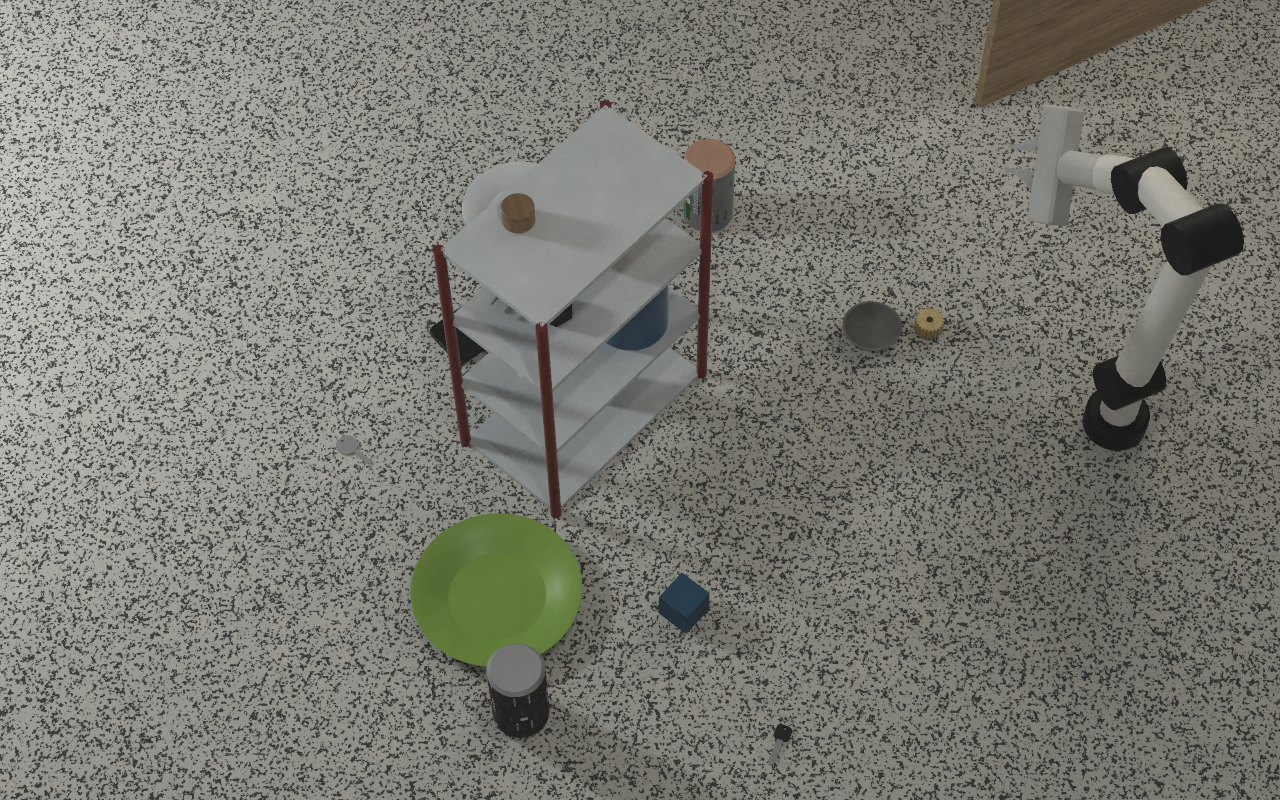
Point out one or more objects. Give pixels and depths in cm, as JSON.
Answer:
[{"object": "can", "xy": [518, 690], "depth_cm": 250.0}, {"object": "plate", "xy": [495, 587], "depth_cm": 270.0}]

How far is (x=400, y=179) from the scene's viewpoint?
3.032 meters

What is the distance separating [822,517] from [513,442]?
1.293ft

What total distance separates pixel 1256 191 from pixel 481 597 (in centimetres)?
118.0

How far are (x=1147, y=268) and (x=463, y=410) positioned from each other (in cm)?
92.1

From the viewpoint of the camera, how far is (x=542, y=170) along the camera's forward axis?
2.521 m

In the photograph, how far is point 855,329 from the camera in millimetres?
2893

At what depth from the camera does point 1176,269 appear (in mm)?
2437

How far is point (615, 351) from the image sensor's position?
2714 mm

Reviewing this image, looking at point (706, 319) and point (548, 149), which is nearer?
point (706, 319)

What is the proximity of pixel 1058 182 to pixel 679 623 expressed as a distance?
0.703 meters

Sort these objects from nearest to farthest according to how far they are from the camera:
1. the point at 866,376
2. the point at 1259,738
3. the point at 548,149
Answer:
the point at 1259,738
the point at 866,376
the point at 548,149

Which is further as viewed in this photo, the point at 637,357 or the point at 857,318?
the point at 857,318

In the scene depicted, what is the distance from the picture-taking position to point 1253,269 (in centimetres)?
294.4

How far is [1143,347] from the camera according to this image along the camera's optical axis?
261.4 centimetres

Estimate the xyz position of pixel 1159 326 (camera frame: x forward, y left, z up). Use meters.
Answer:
(2.562, -0.591, 0.084)

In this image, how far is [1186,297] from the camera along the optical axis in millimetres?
2498

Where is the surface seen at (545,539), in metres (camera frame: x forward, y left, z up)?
(2.719, 0.114, -0.168)
